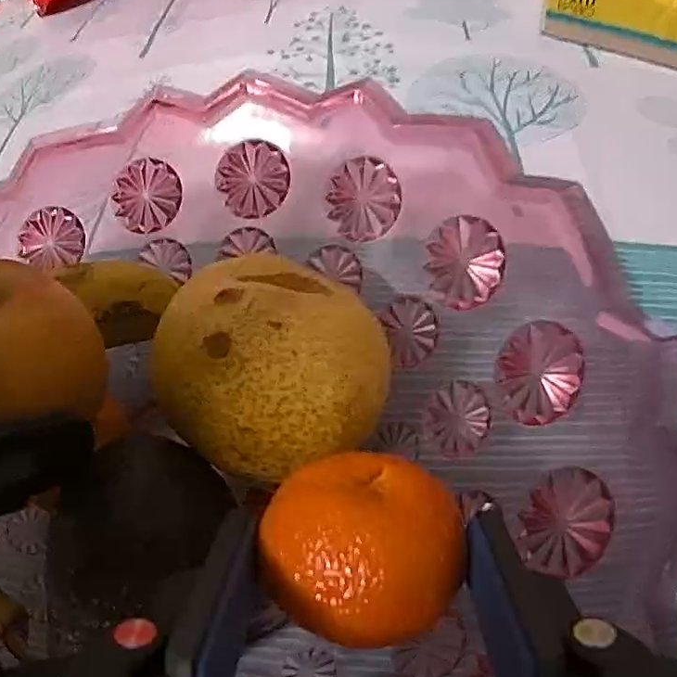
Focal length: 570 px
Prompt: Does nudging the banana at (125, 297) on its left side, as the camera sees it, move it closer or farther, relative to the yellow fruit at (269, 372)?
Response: Closer

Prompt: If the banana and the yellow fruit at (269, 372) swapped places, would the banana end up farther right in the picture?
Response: Yes

